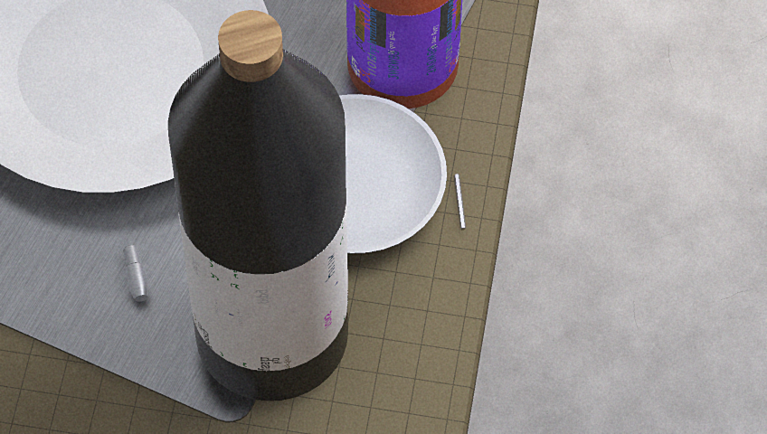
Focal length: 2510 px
[request] Any idea how far pixel (330, 249) is from pixel (494, 256)? (in cm)
[reply] 19 cm.
[request] Where along the depth axis is the bottle located at (262, 212), counting from the camera? (in cm)
[reply] 123 cm.
[request] What is the direct line distance between the bottle located at (262, 212) and pixel (553, 427)? (in cm)
[reply] 98 cm.
